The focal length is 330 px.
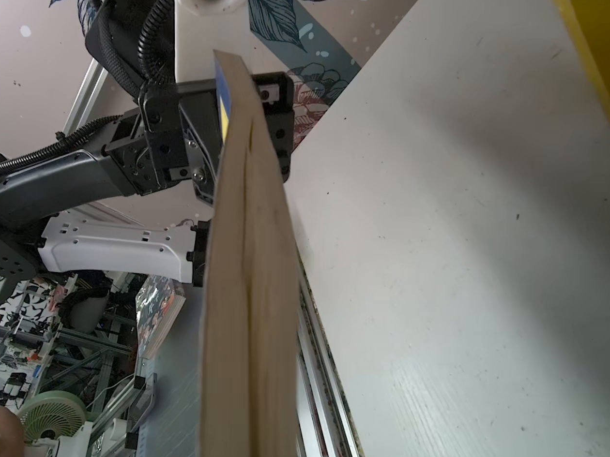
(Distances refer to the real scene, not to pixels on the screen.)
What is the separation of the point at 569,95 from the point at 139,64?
0.368 meters

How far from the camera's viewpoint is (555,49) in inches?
14.54

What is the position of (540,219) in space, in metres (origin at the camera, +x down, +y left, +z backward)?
(-0.006, -0.189, -0.309)

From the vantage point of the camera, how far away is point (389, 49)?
0.575m

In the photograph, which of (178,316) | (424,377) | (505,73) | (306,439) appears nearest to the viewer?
(424,377)

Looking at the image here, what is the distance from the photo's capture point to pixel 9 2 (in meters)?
0.465

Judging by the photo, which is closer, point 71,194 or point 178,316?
point 71,194

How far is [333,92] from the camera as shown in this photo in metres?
0.698

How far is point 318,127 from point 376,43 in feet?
0.614

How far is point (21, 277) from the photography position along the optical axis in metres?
0.345

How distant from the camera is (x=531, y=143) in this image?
34.3 cm

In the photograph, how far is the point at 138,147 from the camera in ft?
0.910

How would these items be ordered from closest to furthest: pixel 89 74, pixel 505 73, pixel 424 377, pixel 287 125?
pixel 287 125, pixel 424 377, pixel 505 73, pixel 89 74

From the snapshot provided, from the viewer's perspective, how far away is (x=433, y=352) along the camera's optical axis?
31.8 cm

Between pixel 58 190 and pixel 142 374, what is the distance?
0.619m

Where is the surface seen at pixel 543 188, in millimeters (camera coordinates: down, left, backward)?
(-30, -196, -318)

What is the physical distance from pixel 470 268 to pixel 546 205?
73 mm

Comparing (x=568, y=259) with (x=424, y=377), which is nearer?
(x=568, y=259)

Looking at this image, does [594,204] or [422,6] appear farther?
[422,6]

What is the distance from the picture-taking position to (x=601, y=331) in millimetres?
253

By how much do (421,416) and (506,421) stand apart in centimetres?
6.3

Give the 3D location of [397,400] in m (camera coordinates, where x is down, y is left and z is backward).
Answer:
(0.152, -0.083, -0.320)

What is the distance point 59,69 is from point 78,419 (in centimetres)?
106.6
